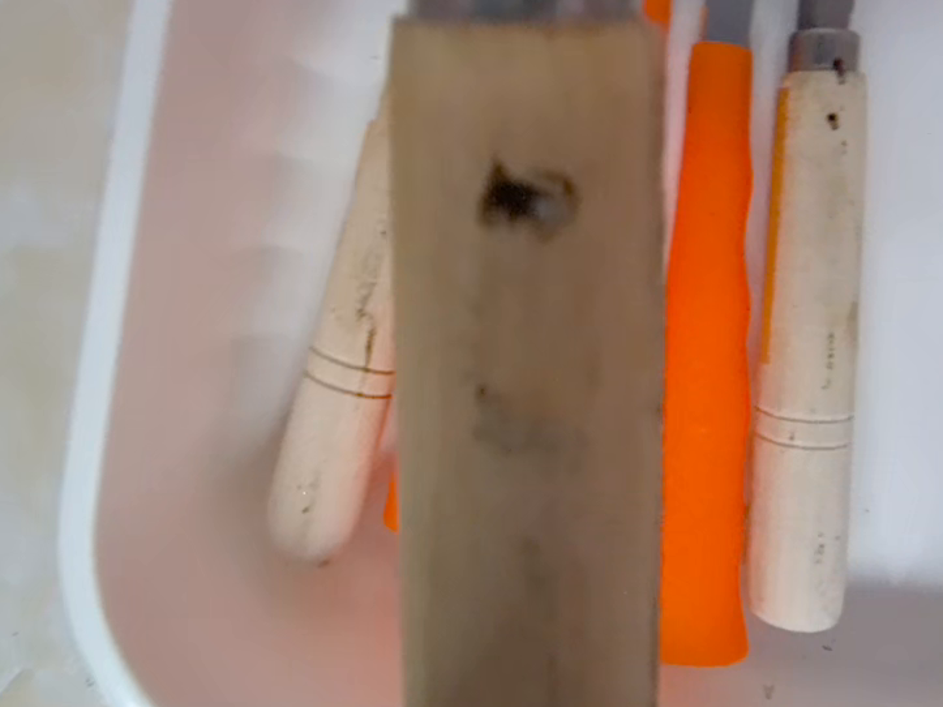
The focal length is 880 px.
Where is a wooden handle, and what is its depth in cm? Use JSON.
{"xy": [524, 106], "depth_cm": 6.1}
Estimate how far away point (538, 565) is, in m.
0.069
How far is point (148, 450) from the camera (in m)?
0.188
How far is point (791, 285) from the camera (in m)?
0.208
